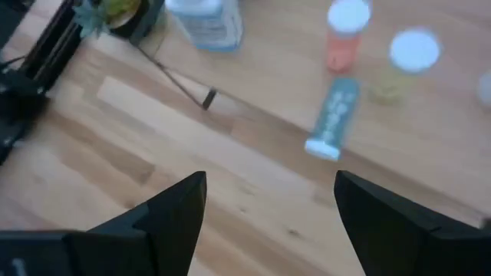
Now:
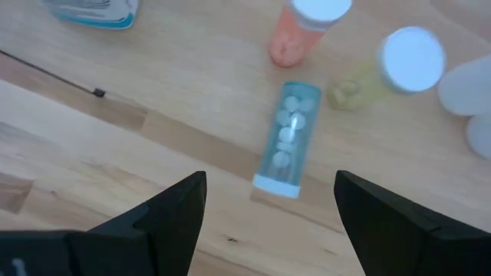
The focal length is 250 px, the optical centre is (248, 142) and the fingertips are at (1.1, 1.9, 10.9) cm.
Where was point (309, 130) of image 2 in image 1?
[350, 116]
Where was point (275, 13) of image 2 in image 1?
[324, 32]
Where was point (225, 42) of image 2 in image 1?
[295, 59]
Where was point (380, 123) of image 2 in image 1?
[419, 115]
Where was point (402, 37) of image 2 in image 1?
[405, 36]
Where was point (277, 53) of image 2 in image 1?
[331, 63]
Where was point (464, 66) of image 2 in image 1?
out of view
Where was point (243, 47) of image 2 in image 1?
[307, 61]
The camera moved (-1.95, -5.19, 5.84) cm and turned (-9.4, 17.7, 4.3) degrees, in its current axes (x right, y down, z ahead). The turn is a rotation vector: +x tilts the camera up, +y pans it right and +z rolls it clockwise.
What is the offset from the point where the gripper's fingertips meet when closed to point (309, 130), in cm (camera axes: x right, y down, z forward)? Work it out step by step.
In image 1: (350, 116)
Lens distortion: small
Corrected for the turn = (350, 116) rotated by (9.4, -17.7, -4.3) degrees = (266, 72)
Parallax in y = 72 - 130 = -58 px
Pixels from centre = 72 - 142 = -70 px
Depth = (focal length * move down - pixels from centre * move ahead) / parallax = (250 * (-5.19) - (-70) * 5.84) / (-58) = (-1297.5 - (-408.8)) / (-58) = -888.7 / (-58) = 15.3 cm
Right of the camera = (x - centre x) * depth / focal length = (309 - 248) * 15.3 / 250 = 3.7 cm
Down from the camera = (y - centre y) * depth / focal length = (130 - 142) * 15.3 / 250 = -0.7 cm
Offset = (right, down, depth) - fingertips = (3.7, -0.7, 15.3) - (1.1, 1.9, 10.9) = (2.6, -2.6, 4.4) cm
Between the fingers? no
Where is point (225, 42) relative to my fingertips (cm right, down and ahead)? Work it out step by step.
In image 1: (295, 59)
Lens distortion: small
Corrected for the turn = (295, 59) rotated by (9.4, -17.7, -4.3) degrees = (209, 10)
Parallax in y = 10 - 42 = -32 px
Pixels from centre = 10 - 142 = -132 px
Depth = (focal length * move down - pixels from centre * move ahead) / parallax = (250 * (-5.19) - (-132) * 5.84) / (-32) = (-1297.5 - (-770.88)) / (-32) = -526.62 / (-32) = 16.5 cm
Right of the camera = (x - centre x) * depth / focal length = (225 - 248) * 16.5 / 250 = -1.5 cm
Down from the camera = (y - centre y) * depth / focal length = (42 - 142) * 16.5 / 250 = -6.6 cm
Offset = (right, down, depth) - fingertips = (-1.5, -6.6, 16.5) - (1.1, 1.9, 10.9) = (-2.6, -8.5, 5.6) cm
Between the fingers? no
